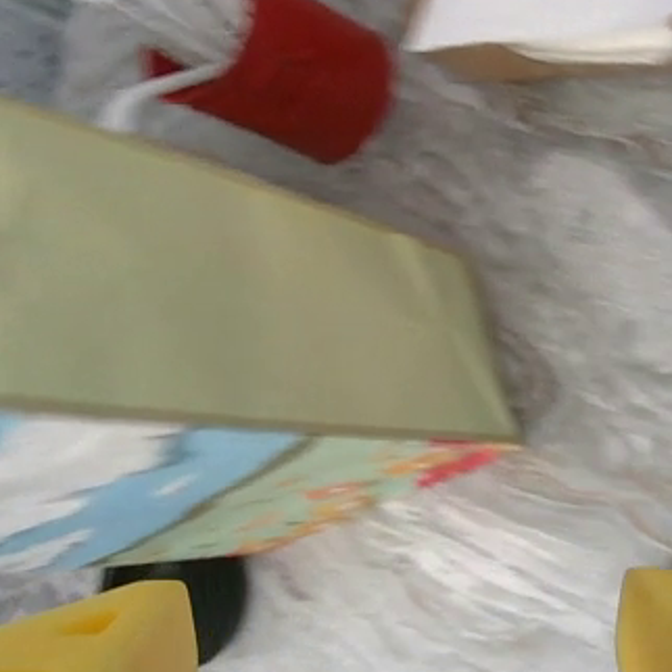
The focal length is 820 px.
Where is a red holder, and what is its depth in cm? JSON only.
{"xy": [305, 84], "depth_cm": 45.2}
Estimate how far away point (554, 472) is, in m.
0.39
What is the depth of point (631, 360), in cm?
37.3
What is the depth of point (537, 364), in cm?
40.5
